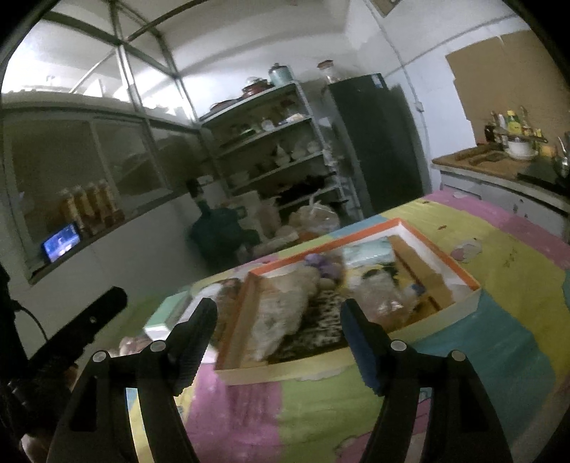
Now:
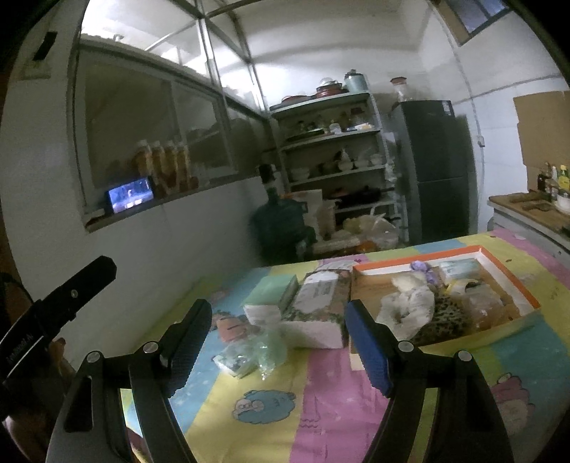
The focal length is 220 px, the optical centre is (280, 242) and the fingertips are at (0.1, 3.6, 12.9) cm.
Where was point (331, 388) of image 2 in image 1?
[210, 403]
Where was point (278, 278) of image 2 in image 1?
[175, 297]
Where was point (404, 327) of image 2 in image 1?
[265, 340]
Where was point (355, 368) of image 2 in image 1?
[232, 383]
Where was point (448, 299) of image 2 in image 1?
[335, 297]
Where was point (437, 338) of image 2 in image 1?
[317, 348]
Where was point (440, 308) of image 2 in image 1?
[323, 311]
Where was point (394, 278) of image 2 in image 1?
[278, 280]
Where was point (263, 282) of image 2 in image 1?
[163, 303]
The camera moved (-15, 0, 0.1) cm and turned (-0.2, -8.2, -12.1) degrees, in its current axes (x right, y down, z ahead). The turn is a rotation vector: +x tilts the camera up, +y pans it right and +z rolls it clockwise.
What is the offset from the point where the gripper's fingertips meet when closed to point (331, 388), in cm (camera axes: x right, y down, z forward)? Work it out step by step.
Same point in image 1: (210, 403)
Lens distortion: too large to triangulate
Depth ≈ 21.0 cm
Right of the camera ≈ 6.0 cm
Down from the camera ≈ 16.9 cm
From the fingertips = (right, down, depth) − fingertips = (6.0, 16.9, 21.0) − (0.1, 3.6, 12.9) = (5.9, 13.3, 8.1) cm
Is that point where the fingertips would close? no
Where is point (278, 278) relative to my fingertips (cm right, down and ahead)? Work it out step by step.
Same point in image 1: (175, 297)
Lens distortion: too large to triangulate
Depth ≈ 37.4 cm
Right of the camera = (x − centre x) × depth / focal length = (278 − 280) × 37.4 / 220 = -0.3 cm
Down from the camera = (y − centre y) × depth / focal length = (278 − 242) × 37.4 / 220 = 6.1 cm
From the fingertips = (right, down, depth) − fingertips = (-0.3, 6.1, 37.4) − (0.1, 3.6, 12.9) = (-0.4, 2.5, 24.5) cm
Is that point where the fingertips would close? no
